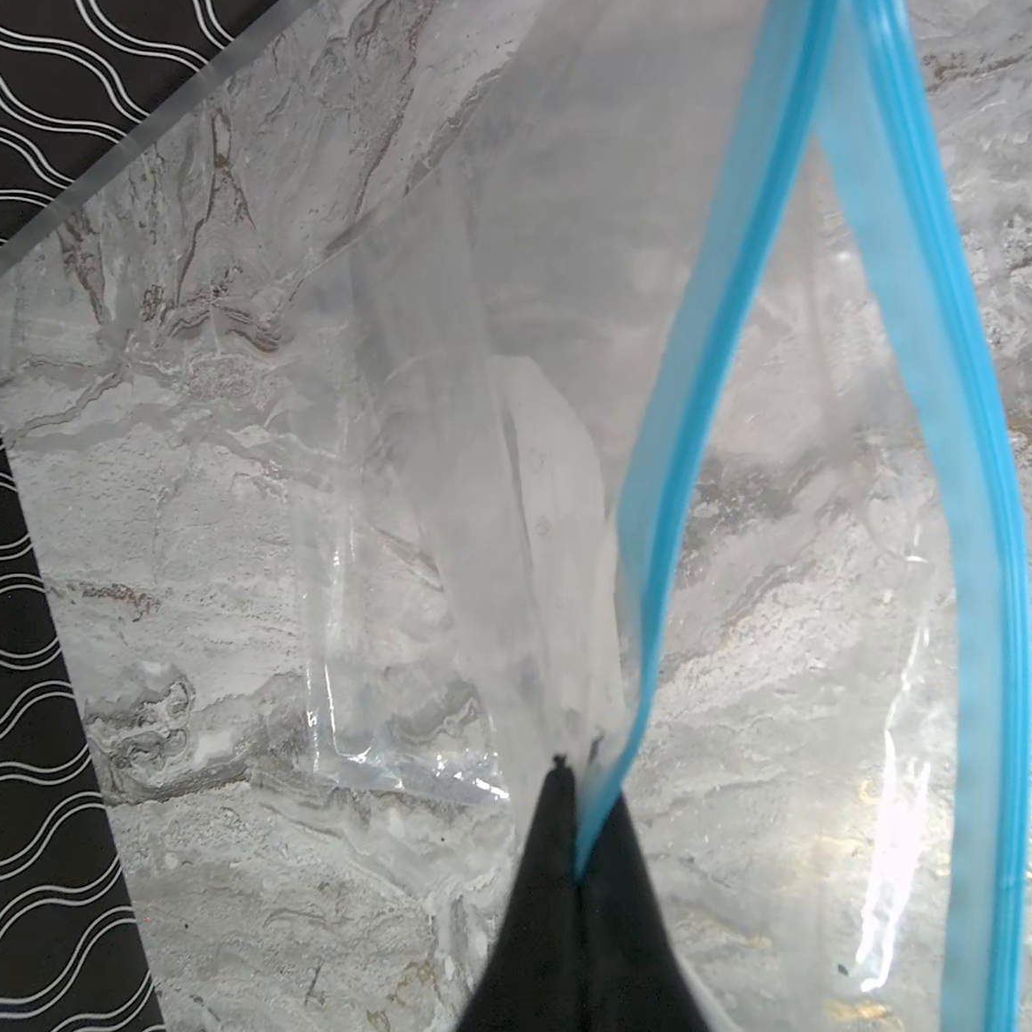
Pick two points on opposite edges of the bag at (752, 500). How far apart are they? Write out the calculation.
Physical span: about 35.7 cm
Opposite edges: (294, 520), (1016, 489)
Span in the image = sqrt((1016 - 294)^2 + (520 - 489)^2) = 723 px
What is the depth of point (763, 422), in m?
0.26
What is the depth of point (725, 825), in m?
0.27
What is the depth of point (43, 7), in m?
0.33
